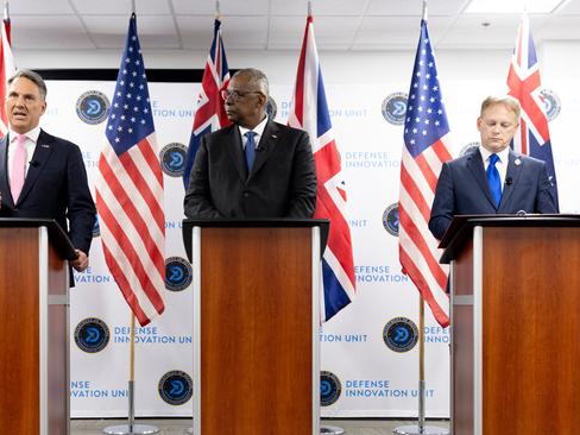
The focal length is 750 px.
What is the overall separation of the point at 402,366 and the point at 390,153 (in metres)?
1.54

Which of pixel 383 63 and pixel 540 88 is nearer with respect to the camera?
pixel 540 88

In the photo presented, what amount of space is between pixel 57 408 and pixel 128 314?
8.08 feet

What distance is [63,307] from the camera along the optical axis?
2.99 m

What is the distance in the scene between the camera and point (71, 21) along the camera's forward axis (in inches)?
224

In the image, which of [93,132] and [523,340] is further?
[93,132]

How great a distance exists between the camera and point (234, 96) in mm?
3289

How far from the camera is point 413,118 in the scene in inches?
198

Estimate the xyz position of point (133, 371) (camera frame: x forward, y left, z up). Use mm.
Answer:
(5010, 1052, -1037)

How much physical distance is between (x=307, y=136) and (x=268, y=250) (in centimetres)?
82

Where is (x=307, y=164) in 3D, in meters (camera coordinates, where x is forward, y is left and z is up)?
(3.31, -0.08, 0.23)

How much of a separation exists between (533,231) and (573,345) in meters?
0.41

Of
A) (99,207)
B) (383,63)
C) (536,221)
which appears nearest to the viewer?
(536,221)

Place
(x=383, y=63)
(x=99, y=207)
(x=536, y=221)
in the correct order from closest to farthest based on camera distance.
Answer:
1. (x=536, y=221)
2. (x=99, y=207)
3. (x=383, y=63)

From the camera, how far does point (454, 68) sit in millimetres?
6544

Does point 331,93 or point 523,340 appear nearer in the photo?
point 523,340

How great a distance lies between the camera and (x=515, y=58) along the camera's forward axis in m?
5.09

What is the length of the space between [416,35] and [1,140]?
3.80 m

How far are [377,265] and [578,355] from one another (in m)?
2.87

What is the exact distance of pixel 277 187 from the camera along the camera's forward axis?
3257mm

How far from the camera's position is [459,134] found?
5593 mm

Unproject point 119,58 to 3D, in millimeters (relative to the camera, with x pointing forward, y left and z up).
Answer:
(6375, 1463, 1361)

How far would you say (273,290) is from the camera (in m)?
2.73
